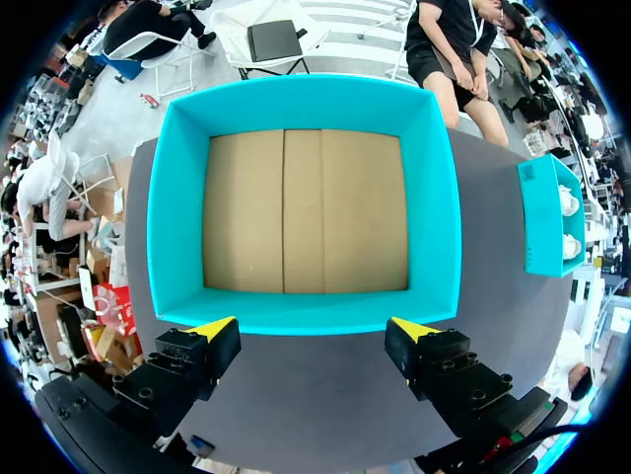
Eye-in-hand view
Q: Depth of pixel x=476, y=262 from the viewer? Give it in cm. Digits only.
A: 34.1
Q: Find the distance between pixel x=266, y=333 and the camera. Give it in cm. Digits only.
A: 19.7
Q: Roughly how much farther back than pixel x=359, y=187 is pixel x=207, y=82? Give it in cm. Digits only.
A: 76.4
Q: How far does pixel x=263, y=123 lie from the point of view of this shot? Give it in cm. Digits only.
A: 30.5
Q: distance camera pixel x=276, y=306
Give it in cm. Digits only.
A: 26.5
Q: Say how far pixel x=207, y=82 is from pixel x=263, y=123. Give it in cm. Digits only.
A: 148.5
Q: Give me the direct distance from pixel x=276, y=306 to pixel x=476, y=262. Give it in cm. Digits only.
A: 40.3
